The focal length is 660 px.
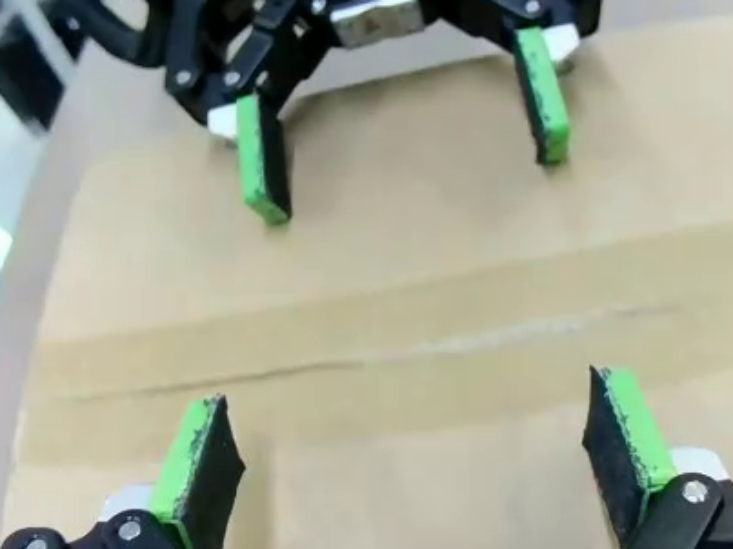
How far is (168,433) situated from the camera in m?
0.181

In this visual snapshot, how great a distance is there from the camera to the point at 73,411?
19.3cm

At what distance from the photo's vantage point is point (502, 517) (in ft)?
0.475

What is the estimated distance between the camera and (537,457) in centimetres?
15.1

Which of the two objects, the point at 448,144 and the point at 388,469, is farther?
the point at 448,144

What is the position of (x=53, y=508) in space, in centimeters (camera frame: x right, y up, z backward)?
(-9.3, -7.0, -17.4)

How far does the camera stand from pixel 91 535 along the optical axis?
10.0 cm

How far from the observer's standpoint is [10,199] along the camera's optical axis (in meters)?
0.581

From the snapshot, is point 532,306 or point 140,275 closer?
point 532,306

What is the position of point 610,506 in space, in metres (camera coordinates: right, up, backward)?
(0.046, -0.045, -0.116)

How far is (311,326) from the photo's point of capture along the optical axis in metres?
0.190

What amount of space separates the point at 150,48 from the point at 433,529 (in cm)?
20.4

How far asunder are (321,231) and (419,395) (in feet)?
0.219

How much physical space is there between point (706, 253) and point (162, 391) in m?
0.162

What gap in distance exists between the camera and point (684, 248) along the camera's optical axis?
17.2 cm

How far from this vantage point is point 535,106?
0.183 m

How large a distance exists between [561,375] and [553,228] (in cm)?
4.7

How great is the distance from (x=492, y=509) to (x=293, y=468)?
0.052 meters

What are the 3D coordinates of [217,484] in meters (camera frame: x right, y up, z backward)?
(-0.029, -0.041, -0.122)

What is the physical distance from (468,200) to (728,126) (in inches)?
3.59

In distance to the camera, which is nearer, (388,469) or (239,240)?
(388,469)
